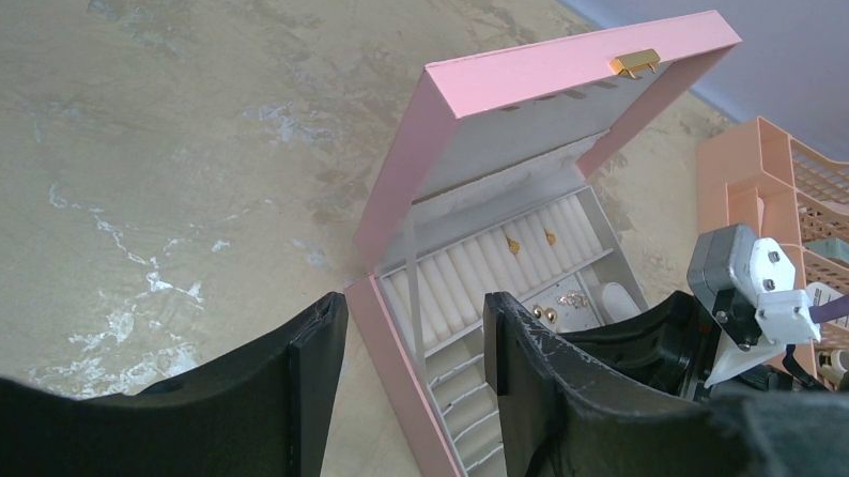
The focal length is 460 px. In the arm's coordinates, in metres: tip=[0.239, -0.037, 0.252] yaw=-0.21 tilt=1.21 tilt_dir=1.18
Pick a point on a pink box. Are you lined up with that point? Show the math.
Pink box: pixel (465, 169)
Going straight down, the gripper lands at: (303, 351)
Gap right in the image: about 0.063 m
Gap up in the image: about 0.100 m
Image right, in the arm's axes = (cos(yaw), sin(yaw)) = (cos(-0.21), sin(-0.21)) = (0.978, -0.208)
Image up, in the arm's axes = (-sin(yaw), cos(yaw)) = (0.208, 0.978)
Move = gap right * image right + gap up * image up = 0.063 * (0.978, -0.208) + 0.100 * (0.208, 0.978) = (0.082, 0.085) m
Target = tip + move = (0.239, -0.037) + (0.082, 0.085) = (0.321, 0.048) m
Length of the move = sqrt(0.082^2 + 0.085^2) = 0.118 m
Lined up (within 0.02 m)? 0.118 >= 0.02, so no
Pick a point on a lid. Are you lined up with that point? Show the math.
Lid: pixel (572, 113)
Going straight down, the gripper lands at: (303, 351)
Gap right in the image: about 0.126 m
Gap up in the image: about 0.139 m
Image right, in the arm's axes = (cos(yaw), sin(yaw)) = (cos(-0.21), sin(-0.21)) = (0.978, -0.208)
Image up, in the arm's axes = (-sin(yaw), cos(yaw)) = (0.208, 0.978)
Move = gap right * image right + gap up * image up = 0.126 * (0.978, -0.208) + 0.139 * (0.208, 0.978) = (0.152, 0.110) m
Target = tip + move = (0.239, -0.037) + (0.152, 0.110) = (0.391, 0.073) m
Length of the move = sqrt(0.152^2 + 0.110^2) = 0.188 m
Lined up (within 0.02 m)? 0.188 >= 0.02, so no
